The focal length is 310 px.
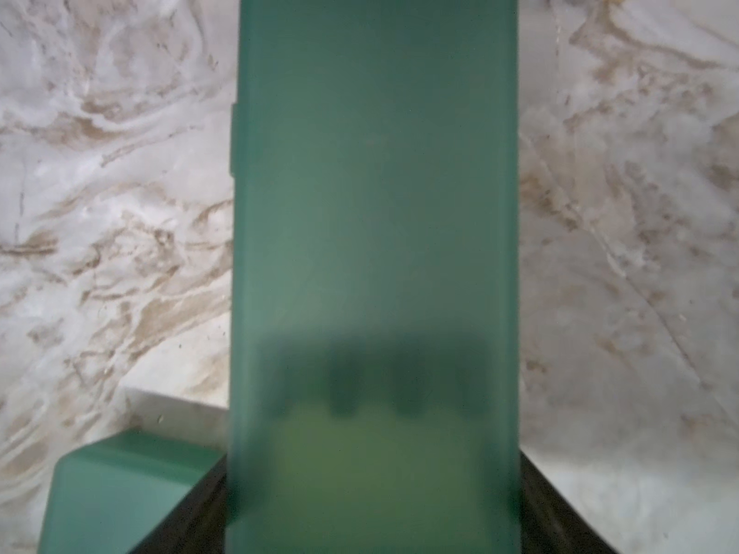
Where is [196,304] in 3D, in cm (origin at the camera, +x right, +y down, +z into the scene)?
(-8.3, 1.2, 15.1)

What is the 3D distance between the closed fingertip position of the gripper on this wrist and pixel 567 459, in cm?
8.6

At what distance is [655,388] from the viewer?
0.403 feet

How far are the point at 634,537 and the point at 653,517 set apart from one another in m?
0.010

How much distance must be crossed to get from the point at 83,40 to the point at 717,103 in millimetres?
311

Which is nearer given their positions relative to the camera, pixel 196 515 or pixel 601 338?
pixel 196 515

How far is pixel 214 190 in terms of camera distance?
15.5 cm

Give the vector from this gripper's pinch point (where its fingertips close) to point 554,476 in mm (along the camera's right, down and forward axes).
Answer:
(73, 25, 29)

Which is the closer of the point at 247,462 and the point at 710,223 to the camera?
the point at 247,462

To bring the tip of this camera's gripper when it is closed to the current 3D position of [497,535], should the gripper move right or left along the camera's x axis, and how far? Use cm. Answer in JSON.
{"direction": "right", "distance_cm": 2.6}

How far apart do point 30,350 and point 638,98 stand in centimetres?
30.9

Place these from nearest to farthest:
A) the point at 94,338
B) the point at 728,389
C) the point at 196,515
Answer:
the point at 196,515 < the point at 728,389 < the point at 94,338

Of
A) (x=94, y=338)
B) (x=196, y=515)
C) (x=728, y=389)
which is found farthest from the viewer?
(x=94, y=338)

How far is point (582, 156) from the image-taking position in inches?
5.26

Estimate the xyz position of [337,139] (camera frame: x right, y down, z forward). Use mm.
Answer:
(-8, -31, 76)

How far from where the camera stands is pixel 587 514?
0.401 ft

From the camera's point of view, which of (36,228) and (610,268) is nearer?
(610,268)

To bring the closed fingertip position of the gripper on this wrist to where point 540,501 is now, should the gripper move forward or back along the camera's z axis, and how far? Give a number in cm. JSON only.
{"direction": "back", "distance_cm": 2.8}

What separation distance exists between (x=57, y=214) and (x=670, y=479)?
11.93 inches

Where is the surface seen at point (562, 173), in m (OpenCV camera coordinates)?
(0.084, -0.042, 0.134)

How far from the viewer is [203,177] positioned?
0.156 metres

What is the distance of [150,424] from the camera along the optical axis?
0.148m

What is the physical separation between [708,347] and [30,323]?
0.311m

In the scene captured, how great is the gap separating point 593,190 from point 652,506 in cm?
12.0

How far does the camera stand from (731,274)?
0.123 m

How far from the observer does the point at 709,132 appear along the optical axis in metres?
0.128

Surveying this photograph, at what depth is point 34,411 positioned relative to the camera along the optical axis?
15.7cm
